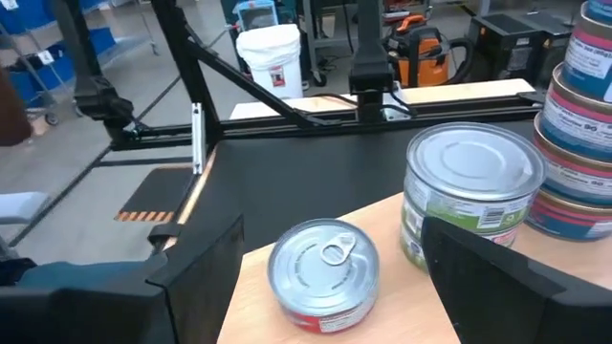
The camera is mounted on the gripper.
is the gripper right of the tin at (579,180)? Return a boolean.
False
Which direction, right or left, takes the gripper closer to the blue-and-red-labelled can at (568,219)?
Right
